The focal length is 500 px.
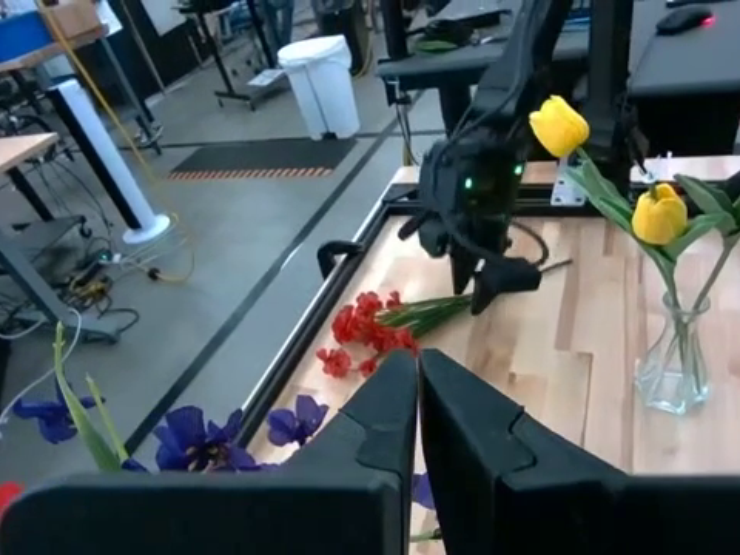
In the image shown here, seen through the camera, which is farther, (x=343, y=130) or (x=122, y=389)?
(x=343, y=130)

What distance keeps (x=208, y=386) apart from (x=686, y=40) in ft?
5.859

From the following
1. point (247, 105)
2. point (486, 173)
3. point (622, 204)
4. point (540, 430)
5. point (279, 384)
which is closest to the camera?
point (540, 430)

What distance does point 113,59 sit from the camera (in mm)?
3699

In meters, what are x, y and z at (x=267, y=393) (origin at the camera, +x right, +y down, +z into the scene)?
(-0.129, 0.146, 0.626)

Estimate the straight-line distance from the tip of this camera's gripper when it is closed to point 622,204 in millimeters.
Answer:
338

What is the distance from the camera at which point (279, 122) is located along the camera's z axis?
13.223ft

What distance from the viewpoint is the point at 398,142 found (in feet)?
10.536

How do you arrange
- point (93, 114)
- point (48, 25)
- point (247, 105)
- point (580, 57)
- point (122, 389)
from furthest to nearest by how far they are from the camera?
point (247, 105), point (48, 25), point (93, 114), point (122, 389), point (580, 57)

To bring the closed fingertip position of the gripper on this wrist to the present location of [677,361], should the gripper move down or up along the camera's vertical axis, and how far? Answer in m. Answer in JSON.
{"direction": "down", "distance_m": 0.064}

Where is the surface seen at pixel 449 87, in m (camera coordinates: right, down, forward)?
(0.173, -0.417, 1.096)

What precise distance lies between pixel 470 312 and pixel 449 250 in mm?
107

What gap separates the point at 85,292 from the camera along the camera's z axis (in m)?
2.607

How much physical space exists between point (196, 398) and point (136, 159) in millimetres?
2817

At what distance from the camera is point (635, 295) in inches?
24.55

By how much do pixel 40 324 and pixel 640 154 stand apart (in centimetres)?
265.6

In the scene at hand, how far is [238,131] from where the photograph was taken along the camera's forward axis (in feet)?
13.407

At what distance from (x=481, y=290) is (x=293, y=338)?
0.265m

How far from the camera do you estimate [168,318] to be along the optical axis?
2.311 metres

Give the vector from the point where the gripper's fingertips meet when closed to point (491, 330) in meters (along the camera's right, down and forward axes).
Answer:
(0.143, 0.048, 0.526)

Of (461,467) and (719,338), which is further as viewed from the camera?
(719,338)

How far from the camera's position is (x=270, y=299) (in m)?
2.241

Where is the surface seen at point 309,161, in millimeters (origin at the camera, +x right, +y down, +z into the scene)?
(-405, -770, 3317)

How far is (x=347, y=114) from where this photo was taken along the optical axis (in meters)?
3.393

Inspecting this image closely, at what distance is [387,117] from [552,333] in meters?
3.212

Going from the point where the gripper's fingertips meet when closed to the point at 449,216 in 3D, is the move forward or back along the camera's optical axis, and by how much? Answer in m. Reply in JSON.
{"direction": "forward", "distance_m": 0.421}

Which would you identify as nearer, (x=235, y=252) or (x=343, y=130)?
(x=235, y=252)
